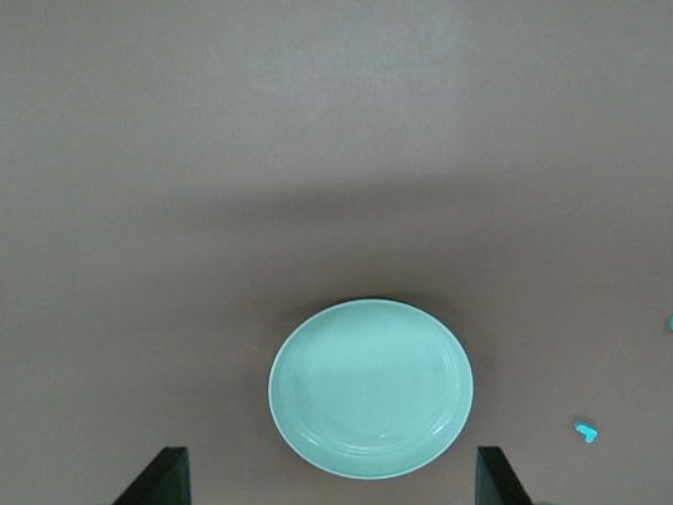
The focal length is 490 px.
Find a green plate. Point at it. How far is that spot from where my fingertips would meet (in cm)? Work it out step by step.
Where the fingertips would meet: at (334, 457), depth ≈ 16.4 cm
Green plate: at (370, 380), depth ≈ 48.8 cm
Ahead = object depth − fingertip depth = 48.8 − 16.4 = 32.4 cm
Right of the fingertips ≈ 1.6 cm
Down from the fingertips ≈ 4.5 cm
Distance = √(ahead² + right² + down²) = √(32.4² + 1.6² + 4.5²) = 32.8 cm
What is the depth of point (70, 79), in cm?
40.2
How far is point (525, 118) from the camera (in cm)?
42.0
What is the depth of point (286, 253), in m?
0.451
